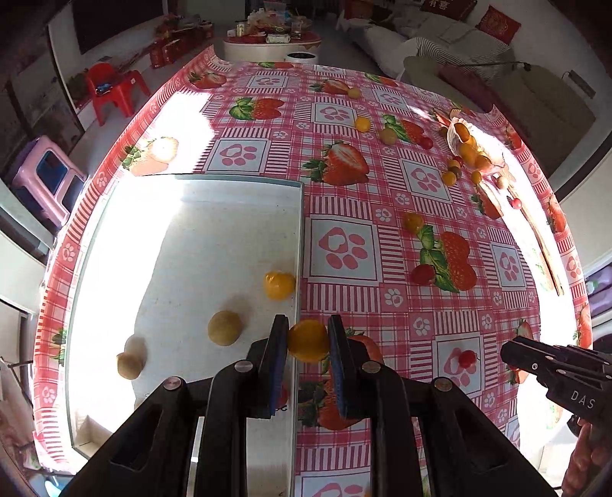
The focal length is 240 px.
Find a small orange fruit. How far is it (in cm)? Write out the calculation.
Location: (279, 285)
Opposite edges: (263, 285), (295, 285)
Apparent span = 295 - 263 = 32 px
Actual span: about 2.5 cm
Depth = focal length * actual span / apparent span = 240 * 2.5 / 32 = 18.8 cm
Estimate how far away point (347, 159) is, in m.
0.279
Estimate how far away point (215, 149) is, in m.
0.265
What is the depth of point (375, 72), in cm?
145.4
